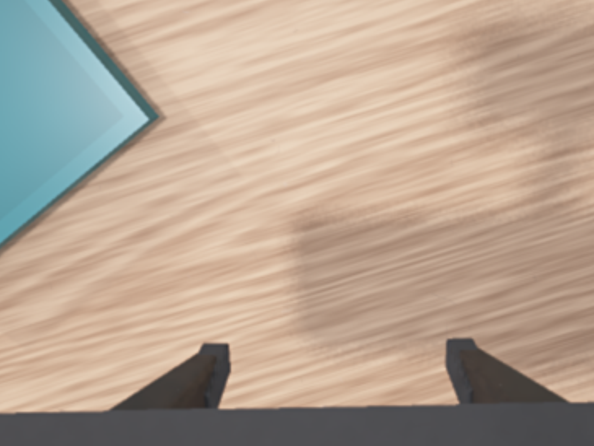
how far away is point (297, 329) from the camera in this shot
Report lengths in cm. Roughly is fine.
approx. 29 cm
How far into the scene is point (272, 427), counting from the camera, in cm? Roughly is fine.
approx. 8 cm
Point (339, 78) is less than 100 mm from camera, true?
no
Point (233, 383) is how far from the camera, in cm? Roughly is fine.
approx. 30 cm
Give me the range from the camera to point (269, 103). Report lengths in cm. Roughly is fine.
approx. 27 cm
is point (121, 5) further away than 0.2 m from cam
yes
